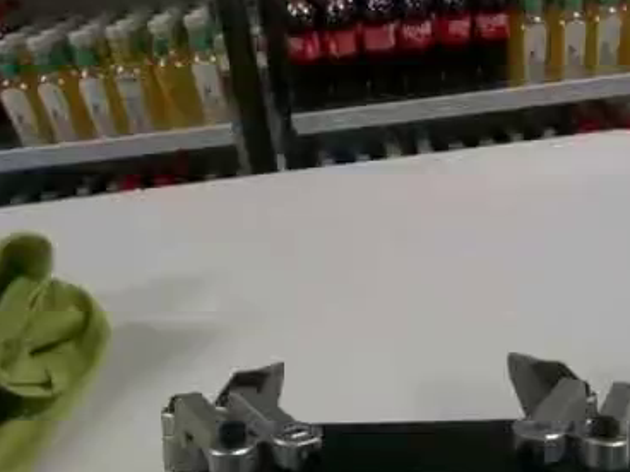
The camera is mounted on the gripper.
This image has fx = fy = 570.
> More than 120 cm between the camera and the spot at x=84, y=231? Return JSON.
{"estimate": false}
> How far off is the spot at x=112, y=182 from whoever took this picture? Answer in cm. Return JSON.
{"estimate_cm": 137.5}
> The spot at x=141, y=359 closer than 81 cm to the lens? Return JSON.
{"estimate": true}
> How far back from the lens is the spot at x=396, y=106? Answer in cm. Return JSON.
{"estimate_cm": 109.4}
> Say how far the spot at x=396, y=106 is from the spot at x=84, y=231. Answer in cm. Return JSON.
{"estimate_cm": 68.3}
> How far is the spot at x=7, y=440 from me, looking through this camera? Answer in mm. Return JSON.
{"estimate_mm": 326}
